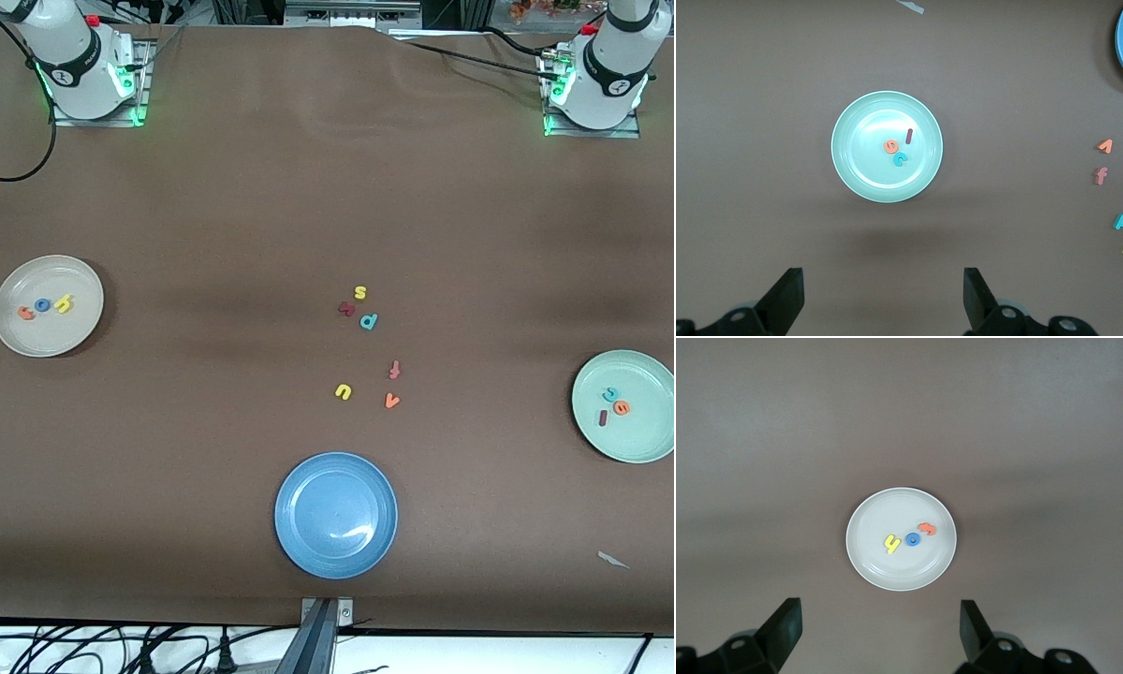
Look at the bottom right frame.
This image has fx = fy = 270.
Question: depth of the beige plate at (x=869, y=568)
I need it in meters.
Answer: 0.511 meters

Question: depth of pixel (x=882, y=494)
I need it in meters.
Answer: 0.474 meters

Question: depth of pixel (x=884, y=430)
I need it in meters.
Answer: 0.458 meters

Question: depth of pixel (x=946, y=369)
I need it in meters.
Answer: 0.436 meters

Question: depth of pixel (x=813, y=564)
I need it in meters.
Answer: 0.518 meters

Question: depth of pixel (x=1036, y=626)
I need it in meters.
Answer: 0.559 meters

